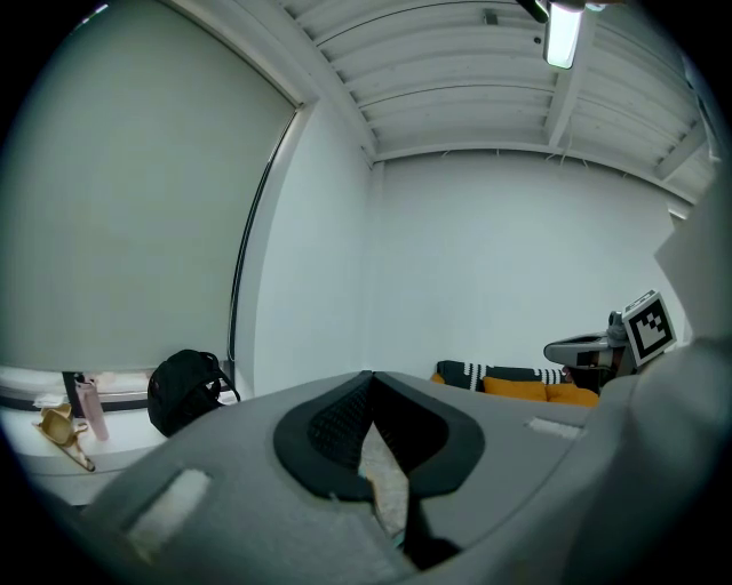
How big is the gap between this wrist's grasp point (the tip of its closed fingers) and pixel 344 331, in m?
1.419

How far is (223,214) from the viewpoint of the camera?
73.5 centimetres

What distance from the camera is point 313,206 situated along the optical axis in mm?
1052

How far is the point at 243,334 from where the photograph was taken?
0.815m

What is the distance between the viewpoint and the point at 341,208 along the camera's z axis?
1.319 metres

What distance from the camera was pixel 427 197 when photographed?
1.537 metres

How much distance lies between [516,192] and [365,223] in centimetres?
152.9

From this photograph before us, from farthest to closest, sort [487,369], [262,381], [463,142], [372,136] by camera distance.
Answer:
[372,136]
[463,142]
[487,369]
[262,381]

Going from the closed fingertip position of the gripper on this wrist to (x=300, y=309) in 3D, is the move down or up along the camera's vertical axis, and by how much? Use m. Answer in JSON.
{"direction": "down", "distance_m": 0.064}

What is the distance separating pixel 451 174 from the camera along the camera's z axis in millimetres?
1459

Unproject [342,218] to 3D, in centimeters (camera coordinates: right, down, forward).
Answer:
(-20.6, -58.6, 135.2)

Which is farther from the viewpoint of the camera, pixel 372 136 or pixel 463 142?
pixel 372 136

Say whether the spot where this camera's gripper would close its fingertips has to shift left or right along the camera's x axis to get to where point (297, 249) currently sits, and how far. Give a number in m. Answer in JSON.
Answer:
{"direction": "left", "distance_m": 0.422}

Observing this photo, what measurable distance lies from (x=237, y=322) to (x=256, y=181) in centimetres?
87.9

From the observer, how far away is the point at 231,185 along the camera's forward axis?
73.6 cm

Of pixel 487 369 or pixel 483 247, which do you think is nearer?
pixel 487 369

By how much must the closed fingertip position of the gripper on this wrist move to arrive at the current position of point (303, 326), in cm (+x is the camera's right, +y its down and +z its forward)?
(-41.5, 17.7, 94.0)

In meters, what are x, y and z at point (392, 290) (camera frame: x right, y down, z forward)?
(0.231, 0.007, 1.574)

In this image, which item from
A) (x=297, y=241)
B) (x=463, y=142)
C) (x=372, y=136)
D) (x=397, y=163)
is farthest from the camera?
(x=397, y=163)

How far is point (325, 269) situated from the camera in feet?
3.971

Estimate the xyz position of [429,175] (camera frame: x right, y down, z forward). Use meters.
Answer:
(0.639, -1.193, 1.548)

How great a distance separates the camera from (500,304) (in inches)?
47.59

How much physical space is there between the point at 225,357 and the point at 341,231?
1.194 metres

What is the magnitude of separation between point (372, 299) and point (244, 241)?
115.2 centimetres

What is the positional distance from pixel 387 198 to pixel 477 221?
0.929 m

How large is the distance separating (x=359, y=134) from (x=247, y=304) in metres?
1.808

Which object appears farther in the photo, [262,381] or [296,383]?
[296,383]
